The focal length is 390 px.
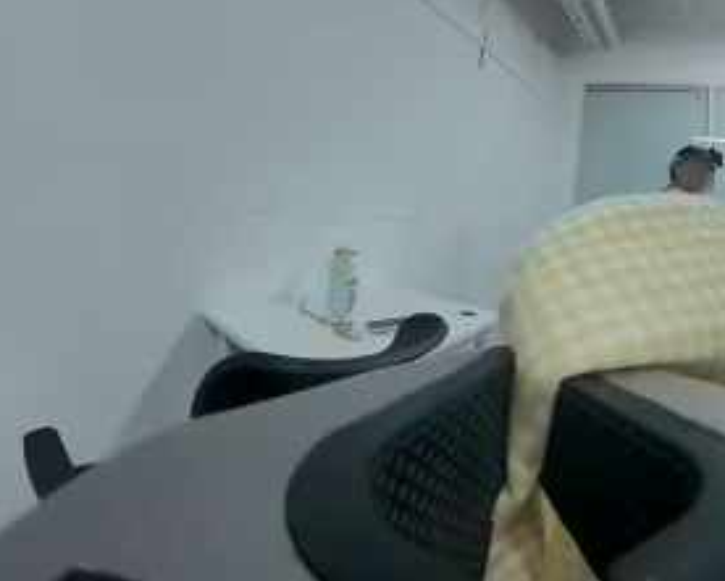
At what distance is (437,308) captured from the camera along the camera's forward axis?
5.318ft

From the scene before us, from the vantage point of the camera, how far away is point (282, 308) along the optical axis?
1.426 meters

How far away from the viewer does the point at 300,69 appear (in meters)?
1.282

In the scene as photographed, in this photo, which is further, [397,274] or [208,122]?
[397,274]

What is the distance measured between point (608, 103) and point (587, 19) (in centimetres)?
74.4

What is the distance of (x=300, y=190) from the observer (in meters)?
1.450

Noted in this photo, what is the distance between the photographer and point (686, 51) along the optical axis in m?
1.910

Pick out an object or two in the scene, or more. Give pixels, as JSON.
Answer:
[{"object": "cloth", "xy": [658, 277]}]

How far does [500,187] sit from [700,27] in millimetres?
2128

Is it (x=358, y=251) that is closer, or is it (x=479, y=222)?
(x=358, y=251)

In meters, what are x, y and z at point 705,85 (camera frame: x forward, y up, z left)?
(1.880, 1.400, -2.455)

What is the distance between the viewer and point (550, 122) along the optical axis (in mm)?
2787

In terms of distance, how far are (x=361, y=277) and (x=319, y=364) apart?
1.368 meters

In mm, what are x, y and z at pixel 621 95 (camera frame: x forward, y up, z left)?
(2378, 1472, -1977)

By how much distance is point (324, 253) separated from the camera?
63.48 inches

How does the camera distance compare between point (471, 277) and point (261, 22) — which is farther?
point (471, 277)

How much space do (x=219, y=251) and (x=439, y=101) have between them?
1252mm

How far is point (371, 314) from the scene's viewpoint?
1.476m
